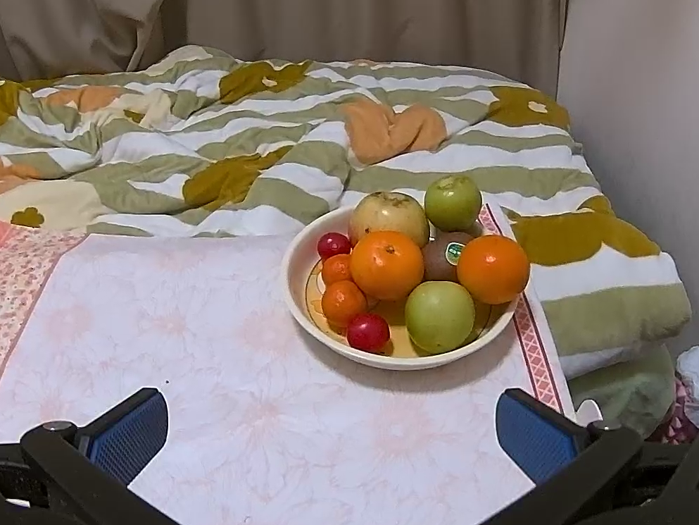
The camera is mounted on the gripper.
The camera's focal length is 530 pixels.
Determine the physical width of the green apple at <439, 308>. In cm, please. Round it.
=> 5 cm or so.
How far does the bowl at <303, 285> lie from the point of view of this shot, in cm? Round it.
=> It's 45 cm away.
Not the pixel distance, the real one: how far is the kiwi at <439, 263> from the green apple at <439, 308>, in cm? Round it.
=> It comes to 6 cm.
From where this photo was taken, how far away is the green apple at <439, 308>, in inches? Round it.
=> Estimated at 15 in.
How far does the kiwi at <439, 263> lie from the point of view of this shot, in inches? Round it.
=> Roughly 17 in.
